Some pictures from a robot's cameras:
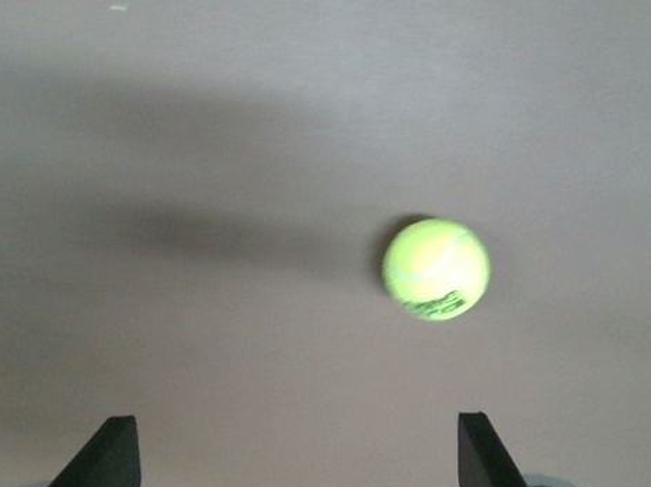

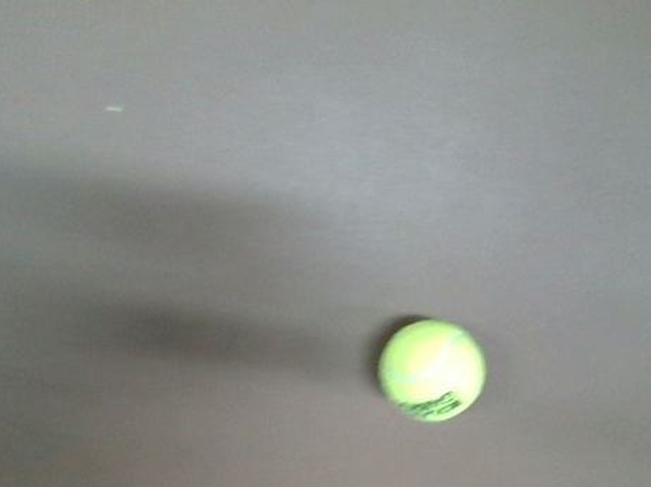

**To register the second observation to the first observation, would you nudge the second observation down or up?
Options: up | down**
up

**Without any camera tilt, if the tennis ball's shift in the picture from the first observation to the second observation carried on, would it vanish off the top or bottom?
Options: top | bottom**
bottom

